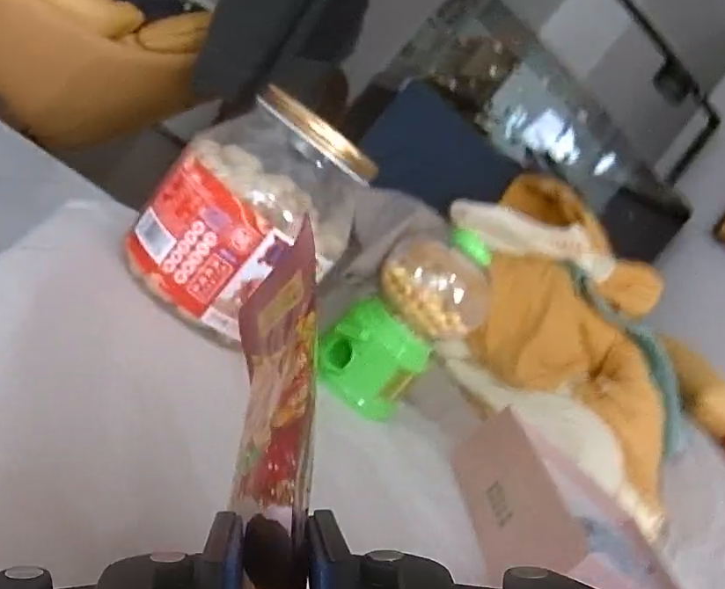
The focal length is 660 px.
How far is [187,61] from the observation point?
140.7 cm

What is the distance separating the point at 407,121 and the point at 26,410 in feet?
5.17

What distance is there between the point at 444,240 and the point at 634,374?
959 mm

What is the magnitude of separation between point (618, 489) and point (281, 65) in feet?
3.67

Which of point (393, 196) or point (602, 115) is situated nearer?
point (393, 196)

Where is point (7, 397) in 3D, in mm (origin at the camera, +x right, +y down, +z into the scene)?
(-126, 35, 208)

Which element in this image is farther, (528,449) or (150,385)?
(528,449)

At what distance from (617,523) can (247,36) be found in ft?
3.92

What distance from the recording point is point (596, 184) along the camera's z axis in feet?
6.93

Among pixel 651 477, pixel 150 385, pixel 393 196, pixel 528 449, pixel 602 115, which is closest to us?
pixel 150 385

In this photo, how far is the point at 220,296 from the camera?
0.38m

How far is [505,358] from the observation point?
46.86 inches

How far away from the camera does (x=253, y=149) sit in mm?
372

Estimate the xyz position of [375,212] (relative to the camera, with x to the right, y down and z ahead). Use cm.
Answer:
(3.5, -21.0, 168.1)

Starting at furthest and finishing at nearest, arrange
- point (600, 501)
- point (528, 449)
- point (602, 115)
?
point (602, 115) > point (600, 501) > point (528, 449)

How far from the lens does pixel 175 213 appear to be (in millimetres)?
371

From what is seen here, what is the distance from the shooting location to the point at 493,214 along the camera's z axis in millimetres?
1479

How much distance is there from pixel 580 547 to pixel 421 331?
0.632 ft

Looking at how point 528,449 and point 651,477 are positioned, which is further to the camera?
point 651,477

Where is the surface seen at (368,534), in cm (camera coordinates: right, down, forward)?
(0.5, 12.3, 32.5)

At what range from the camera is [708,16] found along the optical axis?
2.77 metres

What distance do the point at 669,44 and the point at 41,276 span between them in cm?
224.5

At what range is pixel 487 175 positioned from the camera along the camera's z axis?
1791 mm
